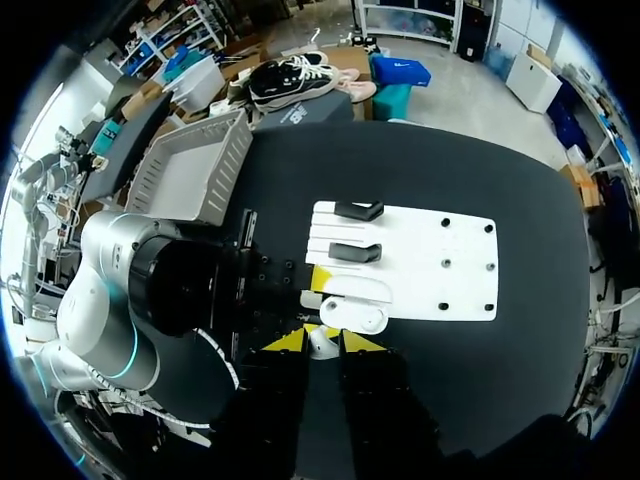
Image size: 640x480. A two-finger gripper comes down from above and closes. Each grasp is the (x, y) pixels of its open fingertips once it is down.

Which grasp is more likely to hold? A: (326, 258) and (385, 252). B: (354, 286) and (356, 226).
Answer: A

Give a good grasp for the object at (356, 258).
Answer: [[325, 257], [386, 253]]

